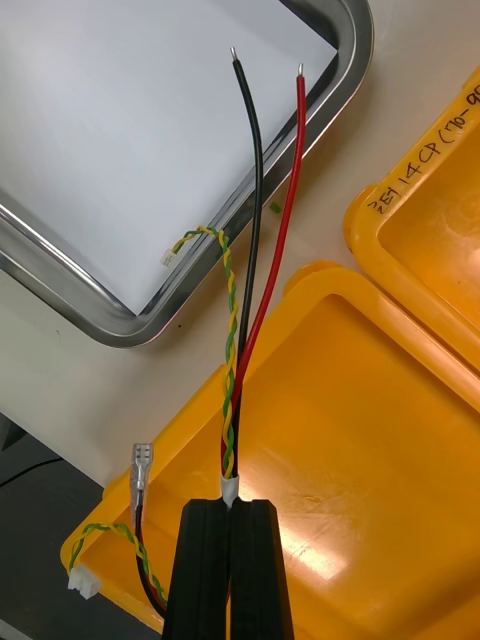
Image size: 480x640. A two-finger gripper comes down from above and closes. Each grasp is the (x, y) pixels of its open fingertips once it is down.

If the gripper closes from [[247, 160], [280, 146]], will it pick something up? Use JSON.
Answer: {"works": false, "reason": "blocked"}

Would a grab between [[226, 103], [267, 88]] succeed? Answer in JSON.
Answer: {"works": true}

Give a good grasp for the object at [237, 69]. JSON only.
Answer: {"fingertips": [[224, 101], [269, 83]]}

